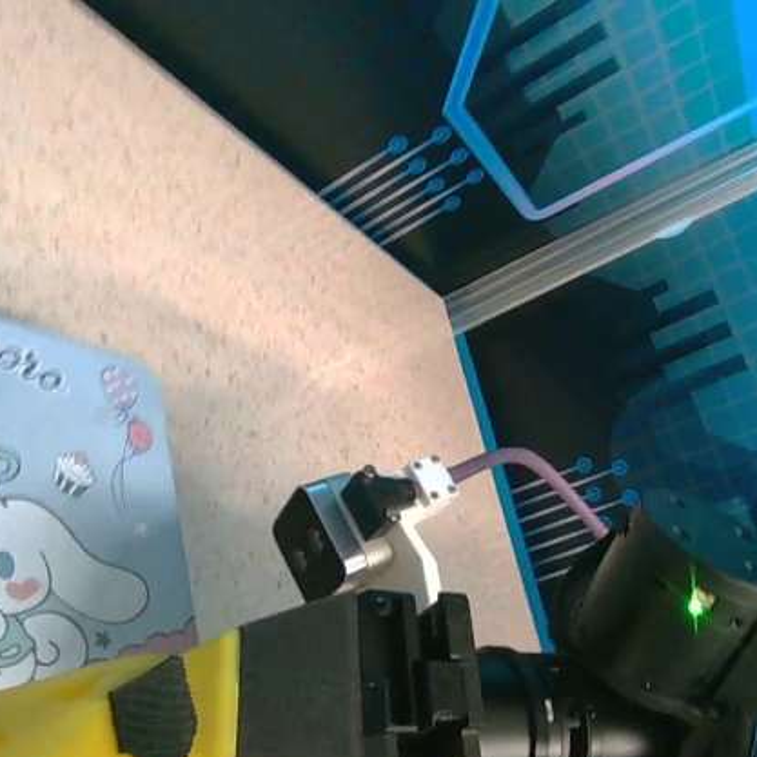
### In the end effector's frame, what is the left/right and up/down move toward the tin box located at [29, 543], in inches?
left 5.4 in; down 2.0 in

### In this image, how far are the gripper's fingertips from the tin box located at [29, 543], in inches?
7.0 in

